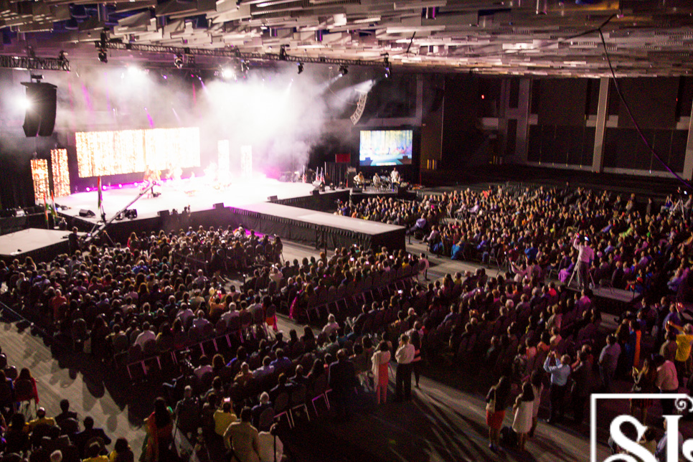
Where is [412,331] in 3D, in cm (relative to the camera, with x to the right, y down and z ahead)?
(110, 168, 907)

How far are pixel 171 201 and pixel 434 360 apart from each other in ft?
51.6

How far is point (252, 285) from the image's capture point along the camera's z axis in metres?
13.2

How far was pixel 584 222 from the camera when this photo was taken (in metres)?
19.6

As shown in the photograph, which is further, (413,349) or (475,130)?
(475,130)

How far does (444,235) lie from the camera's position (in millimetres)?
18600

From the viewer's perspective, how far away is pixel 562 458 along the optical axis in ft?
24.4

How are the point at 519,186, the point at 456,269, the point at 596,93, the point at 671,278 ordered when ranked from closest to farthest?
the point at 671,278 → the point at 456,269 → the point at 519,186 → the point at 596,93

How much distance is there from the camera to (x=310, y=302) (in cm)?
1201

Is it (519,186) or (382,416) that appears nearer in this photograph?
(382,416)

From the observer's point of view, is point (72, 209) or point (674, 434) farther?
point (72, 209)

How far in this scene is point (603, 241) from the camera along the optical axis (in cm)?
1582

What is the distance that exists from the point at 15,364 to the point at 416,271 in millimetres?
9615

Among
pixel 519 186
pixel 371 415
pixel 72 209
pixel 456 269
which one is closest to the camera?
pixel 371 415

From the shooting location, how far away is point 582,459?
743cm

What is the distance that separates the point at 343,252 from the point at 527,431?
314 inches

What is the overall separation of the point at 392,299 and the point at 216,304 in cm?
353

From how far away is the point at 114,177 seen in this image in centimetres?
2573

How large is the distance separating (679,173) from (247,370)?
33.4 meters

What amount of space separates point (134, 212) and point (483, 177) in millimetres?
22868

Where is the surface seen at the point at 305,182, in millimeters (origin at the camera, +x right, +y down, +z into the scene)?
(-2212, -2566, 28945)

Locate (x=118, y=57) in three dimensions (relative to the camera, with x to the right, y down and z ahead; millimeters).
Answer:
(-8927, -6787, 21025)

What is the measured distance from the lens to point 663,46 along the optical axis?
13065 millimetres
